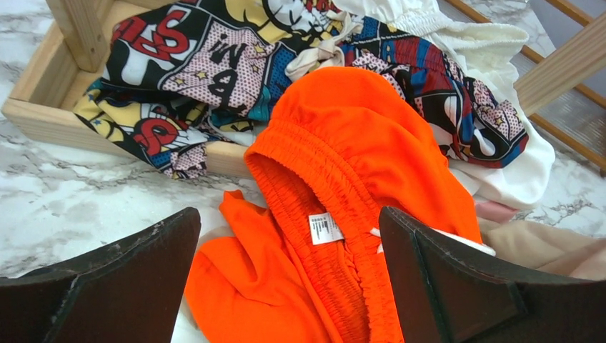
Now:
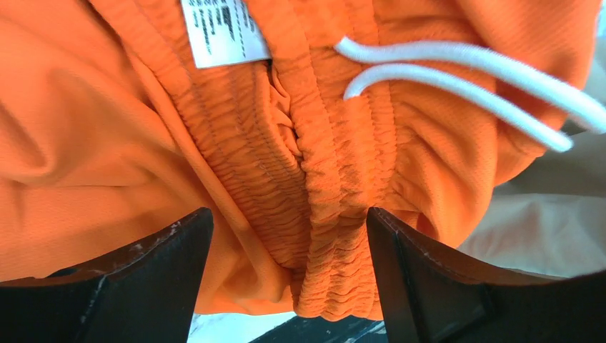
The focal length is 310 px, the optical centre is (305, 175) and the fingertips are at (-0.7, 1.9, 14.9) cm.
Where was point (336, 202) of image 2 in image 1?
[380, 305]
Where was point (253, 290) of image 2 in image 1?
out of view
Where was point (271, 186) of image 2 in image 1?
[347, 300]
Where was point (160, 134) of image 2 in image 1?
[299, 277]
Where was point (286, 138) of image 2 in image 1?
[352, 272]
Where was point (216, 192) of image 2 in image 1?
[319, 307]
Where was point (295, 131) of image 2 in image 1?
[356, 269]
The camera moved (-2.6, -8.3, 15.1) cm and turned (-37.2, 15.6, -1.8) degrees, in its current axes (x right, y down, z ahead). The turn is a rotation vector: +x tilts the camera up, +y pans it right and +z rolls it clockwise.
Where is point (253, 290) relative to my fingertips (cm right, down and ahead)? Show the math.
In image 1: out of view, so can't triangulate
Depth ≈ 17.4 cm
Right of the camera = (x - centre x) * depth / focal length = (253 - 305) * 17.4 / 310 = -2.9 cm
Down from the camera = (y - centre y) * depth / focal length = (290 - 175) * 17.4 / 310 = 6.5 cm
From the fingertips = (right, down, depth) - fingertips = (-2.9, 6.5, 17.4) - (-0.7, 1.9, 14.9) = (-2.2, 4.6, 2.5) cm
Between the fingers? no
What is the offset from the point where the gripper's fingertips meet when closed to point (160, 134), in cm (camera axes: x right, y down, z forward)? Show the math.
In image 1: (299, 277)
Lens distortion: small
Without the rotation = (299, 277) rotated by (37.2, -15.6, 1.8) degrees = (208, 65)
Disparity in y = 65 - 134 = -69 px
Pixels from centre = 65 - 175 = -110 px
Depth = (focal length * move down - pixels from centre * move ahead) / disparity = (310 * (-8.3) - (-110) * 15.1) / (-69) = (-2573 - (-1661)) / (-69) = -912 / (-69) = 13.2 cm
Right of the camera = (x - centre x) * depth / focal length = (160 - 305) * 13.2 / 310 = -6.2 cm
Down from the camera = (y - centre y) * depth / focal length = (134 - 175) * 13.2 / 310 = -1.7 cm
From the fingertips = (right, down, depth) - fingertips = (-6.2, -1.7, 13.2) - (-0.7, 1.9, 14.9) = (-5.5, -3.6, -1.7) cm
Between the fingers? no
